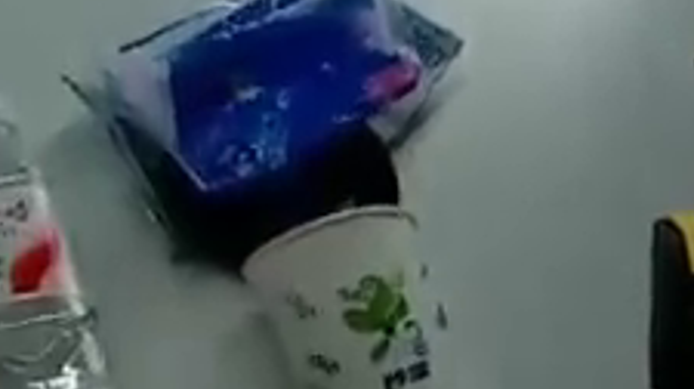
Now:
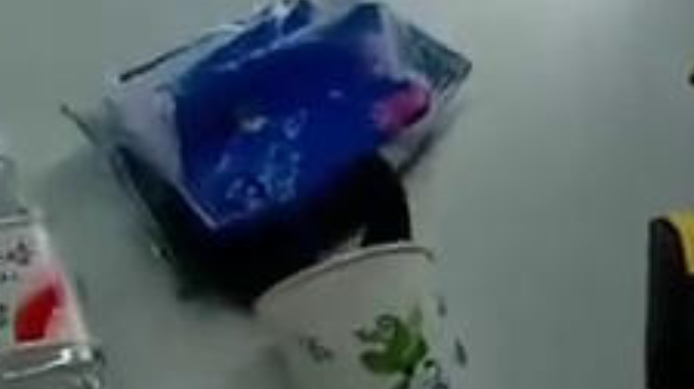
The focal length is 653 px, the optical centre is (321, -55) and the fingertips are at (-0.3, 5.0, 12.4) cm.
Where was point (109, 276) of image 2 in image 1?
[104, 239]
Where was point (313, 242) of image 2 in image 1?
[303, 209]
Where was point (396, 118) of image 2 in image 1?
[385, 91]
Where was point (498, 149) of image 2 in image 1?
[497, 135]
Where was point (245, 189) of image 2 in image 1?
[237, 155]
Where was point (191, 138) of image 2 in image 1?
[186, 105]
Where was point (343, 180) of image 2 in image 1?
[333, 150]
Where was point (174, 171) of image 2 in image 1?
[169, 137]
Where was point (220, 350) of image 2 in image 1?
[210, 314]
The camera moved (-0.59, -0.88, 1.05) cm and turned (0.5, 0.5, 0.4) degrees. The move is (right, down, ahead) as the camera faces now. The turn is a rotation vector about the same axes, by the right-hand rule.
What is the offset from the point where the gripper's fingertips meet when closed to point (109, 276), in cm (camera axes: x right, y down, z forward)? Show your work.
Same point in image 1: (104, 239)
Lens distortion: too large to triangulate
Estimated depth ≈ 24.5 cm
Right of the camera ≈ -9.1 cm
Down from the camera ≈ 14.3 cm
From the fingertips = (right, down, depth) − fingertips = (-9.1, 14.3, 24.5) − (-0.3, 5.0, 12.4) = (-8.8, 9.3, 12.1) cm
Is that point where the fingertips would close? no
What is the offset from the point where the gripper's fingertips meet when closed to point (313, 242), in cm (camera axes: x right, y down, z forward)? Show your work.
Same point in image 1: (303, 209)
Lens distortion: too large to triangulate
Estimated depth ≈ 26.8 cm
Right of the camera ≈ -0.4 cm
Down from the camera ≈ 13.1 cm
From the fingertips = (right, down, depth) − fingertips = (-0.4, 13.1, 26.8) − (-0.3, 5.0, 12.4) = (-0.1, 8.1, 14.4) cm
Is that point where the fingertips would close? no
